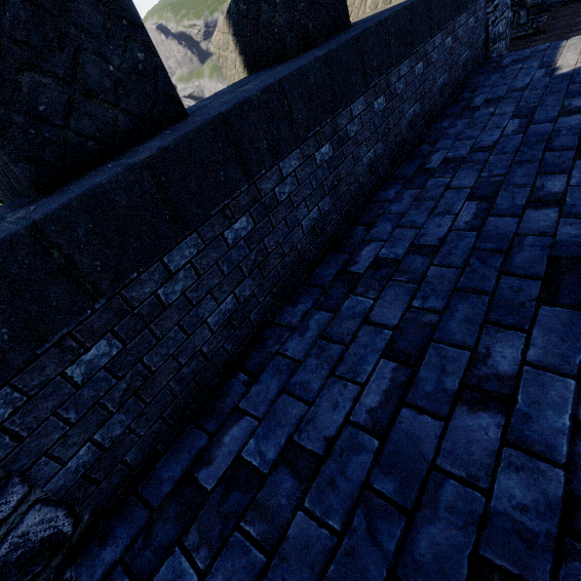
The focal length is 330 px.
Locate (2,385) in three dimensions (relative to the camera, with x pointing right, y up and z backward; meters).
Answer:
(-1.41, -0.46, -1.61)

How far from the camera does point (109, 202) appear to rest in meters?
1.82

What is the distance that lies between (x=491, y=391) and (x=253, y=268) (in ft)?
6.12

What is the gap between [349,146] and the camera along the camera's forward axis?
11.6 feet

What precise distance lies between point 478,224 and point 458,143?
2.03 meters

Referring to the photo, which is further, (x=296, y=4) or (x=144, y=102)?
(x=296, y=4)

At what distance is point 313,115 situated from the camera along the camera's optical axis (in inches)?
118

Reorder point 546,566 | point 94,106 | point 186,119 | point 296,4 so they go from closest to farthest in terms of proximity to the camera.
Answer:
point 546,566
point 94,106
point 186,119
point 296,4

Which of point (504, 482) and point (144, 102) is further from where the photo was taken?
point (144, 102)

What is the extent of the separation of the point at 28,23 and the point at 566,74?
6765 millimetres

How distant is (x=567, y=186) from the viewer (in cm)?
308

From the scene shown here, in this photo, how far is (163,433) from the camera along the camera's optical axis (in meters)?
2.39

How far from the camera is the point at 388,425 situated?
2.02 m

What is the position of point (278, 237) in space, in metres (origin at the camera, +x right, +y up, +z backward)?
(-0.11, 0.48, -2.94)

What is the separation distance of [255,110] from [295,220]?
99 centimetres

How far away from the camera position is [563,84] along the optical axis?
469 cm

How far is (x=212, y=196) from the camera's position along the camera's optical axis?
2.33 metres

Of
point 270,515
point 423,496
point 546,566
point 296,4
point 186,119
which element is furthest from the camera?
point 296,4

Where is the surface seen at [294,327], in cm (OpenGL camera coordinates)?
(3, -32, -291)

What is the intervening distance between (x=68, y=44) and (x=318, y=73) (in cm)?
197

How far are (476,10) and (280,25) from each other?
499cm

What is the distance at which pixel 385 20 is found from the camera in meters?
3.65

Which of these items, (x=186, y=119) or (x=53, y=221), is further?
(x=186, y=119)
